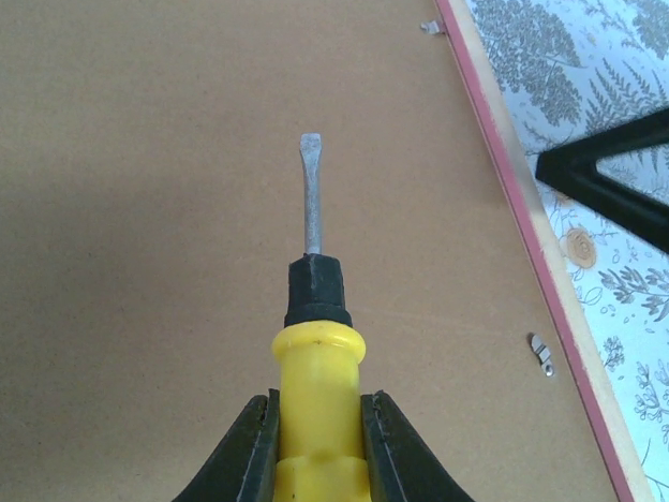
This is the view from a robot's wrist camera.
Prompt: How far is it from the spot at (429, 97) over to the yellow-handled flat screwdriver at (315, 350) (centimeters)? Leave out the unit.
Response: 20.4

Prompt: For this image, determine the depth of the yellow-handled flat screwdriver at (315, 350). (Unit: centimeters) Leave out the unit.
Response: 8.8

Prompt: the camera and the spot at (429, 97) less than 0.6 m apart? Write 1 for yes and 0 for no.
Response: 1

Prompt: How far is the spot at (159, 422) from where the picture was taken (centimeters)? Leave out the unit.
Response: 15.7

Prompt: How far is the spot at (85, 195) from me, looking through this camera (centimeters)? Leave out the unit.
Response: 16.4

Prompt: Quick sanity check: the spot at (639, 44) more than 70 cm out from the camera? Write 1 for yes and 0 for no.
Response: 0

